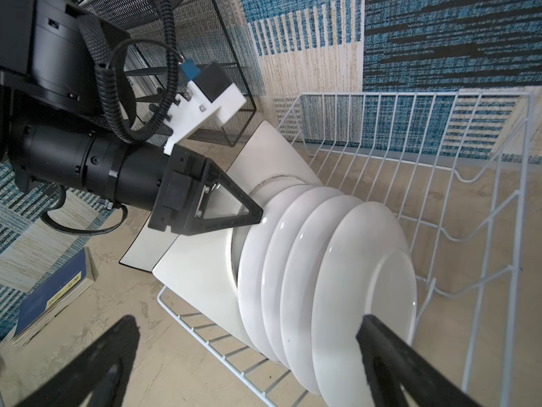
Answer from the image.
**What depth does the camera see the spot at (284, 113) at in cm? Digits only.**
56.5

**What depth does the camera see the spot at (232, 39) at in cm? Digits only.**
48.3

**What depth does the camera see the spot at (154, 182) at in cm? Digits only.**
17.5

**What depth does the camera see the spot at (198, 226) at in cm? Digits only.**
18.9

**What depth does the camera see the spot at (176, 326) at in cm? Digits only.**
38.8

